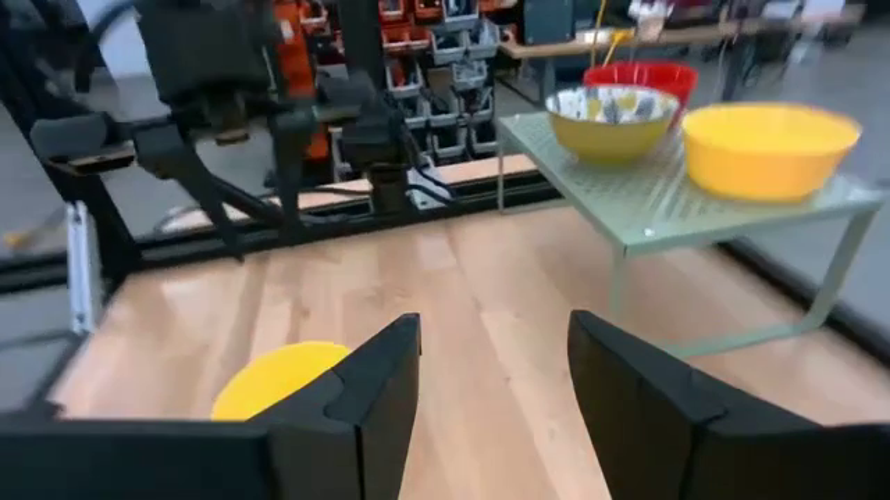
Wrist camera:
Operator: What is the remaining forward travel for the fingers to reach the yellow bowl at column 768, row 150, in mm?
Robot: 230
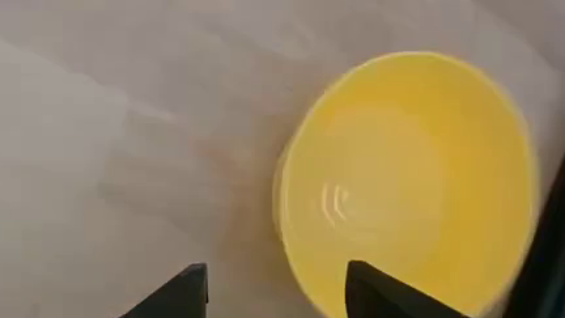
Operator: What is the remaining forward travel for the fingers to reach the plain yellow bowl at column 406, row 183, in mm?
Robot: 133
